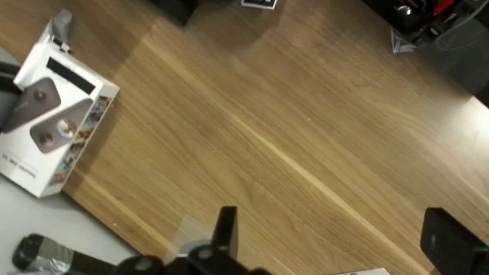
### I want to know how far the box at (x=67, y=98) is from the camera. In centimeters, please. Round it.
59 cm

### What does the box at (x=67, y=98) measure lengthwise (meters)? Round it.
0.24 m

